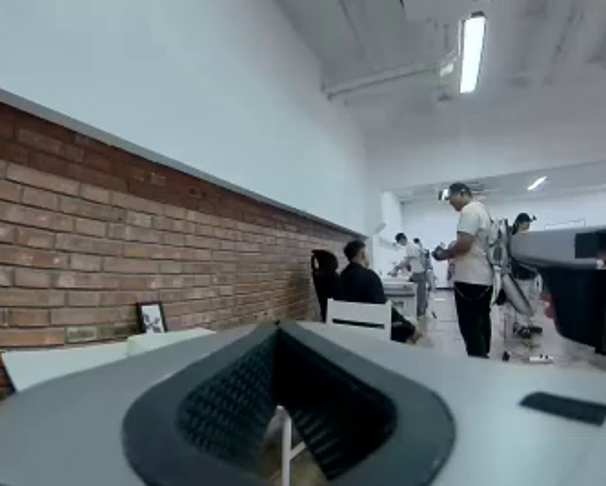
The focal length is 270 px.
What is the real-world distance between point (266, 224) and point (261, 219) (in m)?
0.073

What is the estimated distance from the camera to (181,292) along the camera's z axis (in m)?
1.125

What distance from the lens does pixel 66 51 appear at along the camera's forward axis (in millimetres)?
482

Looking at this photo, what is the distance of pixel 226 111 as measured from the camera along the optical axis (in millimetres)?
1173

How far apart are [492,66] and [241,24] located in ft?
10.757

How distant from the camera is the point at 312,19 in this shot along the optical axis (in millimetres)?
1921

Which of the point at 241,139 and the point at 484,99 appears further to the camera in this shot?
the point at 484,99

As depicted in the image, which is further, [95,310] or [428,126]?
[428,126]

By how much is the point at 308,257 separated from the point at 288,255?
14.52 inches

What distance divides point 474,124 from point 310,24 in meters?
2.774

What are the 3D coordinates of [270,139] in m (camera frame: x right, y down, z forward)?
(-0.191, -0.616, 1.544)

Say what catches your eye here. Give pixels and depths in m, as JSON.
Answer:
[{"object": "table", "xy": [73, 363], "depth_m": 0.614}]

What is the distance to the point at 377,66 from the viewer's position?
2694 mm

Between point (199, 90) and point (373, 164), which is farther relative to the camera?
point (373, 164)

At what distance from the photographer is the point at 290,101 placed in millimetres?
1813

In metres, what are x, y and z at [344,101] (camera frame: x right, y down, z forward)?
(0.570, -1.781, 3.175)

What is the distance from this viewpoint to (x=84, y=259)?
740 mm

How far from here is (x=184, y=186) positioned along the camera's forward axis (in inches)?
44.68
